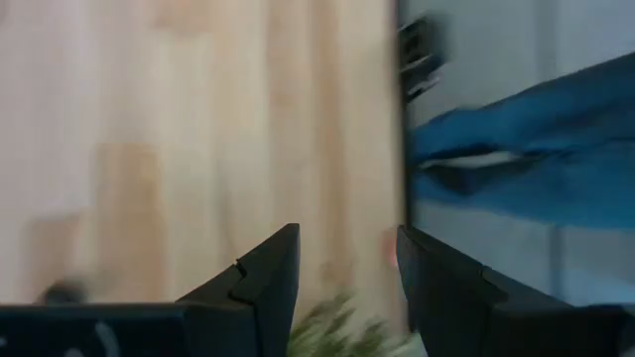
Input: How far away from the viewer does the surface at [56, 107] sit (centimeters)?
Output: Depth: 22.6 centimeters.
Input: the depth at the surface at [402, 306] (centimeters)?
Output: Around 35.2 centimeters.
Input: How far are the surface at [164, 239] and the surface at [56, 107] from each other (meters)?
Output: It's about 0.121 meters.
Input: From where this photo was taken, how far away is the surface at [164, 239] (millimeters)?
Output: I'd say 255 millimeters.
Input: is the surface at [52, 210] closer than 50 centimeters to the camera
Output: Yes
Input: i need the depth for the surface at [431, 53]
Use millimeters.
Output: That's 308 millimeters.
